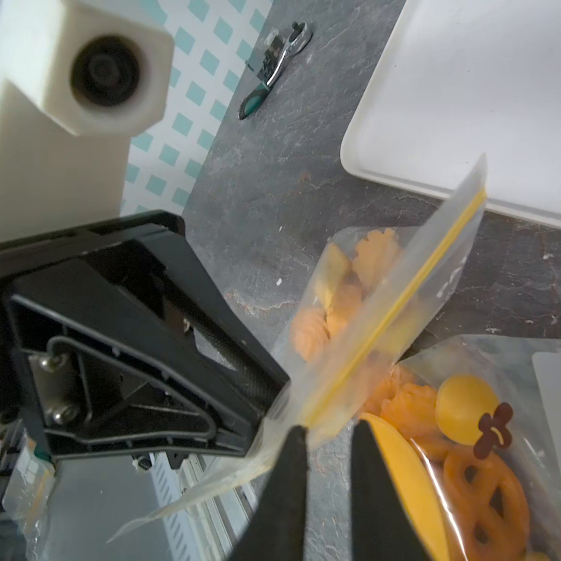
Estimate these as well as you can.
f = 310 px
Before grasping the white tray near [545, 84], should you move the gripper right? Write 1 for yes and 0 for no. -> 1
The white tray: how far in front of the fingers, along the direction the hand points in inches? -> 6.5 inches.
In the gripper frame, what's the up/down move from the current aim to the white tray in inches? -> Up: 3.8 inches.
